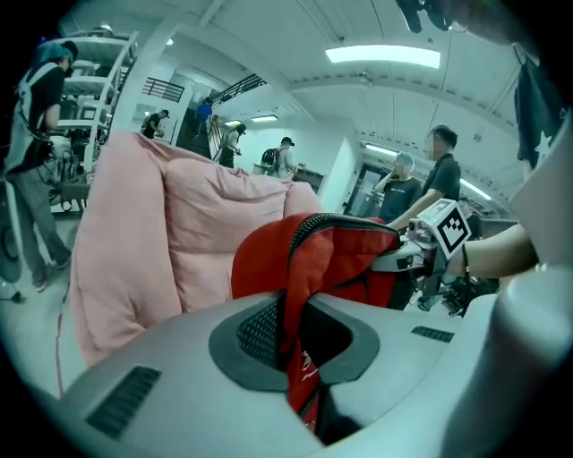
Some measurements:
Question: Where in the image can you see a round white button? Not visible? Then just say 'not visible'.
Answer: not visible

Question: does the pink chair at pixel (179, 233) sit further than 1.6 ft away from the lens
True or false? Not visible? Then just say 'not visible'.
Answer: false

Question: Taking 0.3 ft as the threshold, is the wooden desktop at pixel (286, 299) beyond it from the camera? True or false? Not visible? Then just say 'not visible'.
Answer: not visible

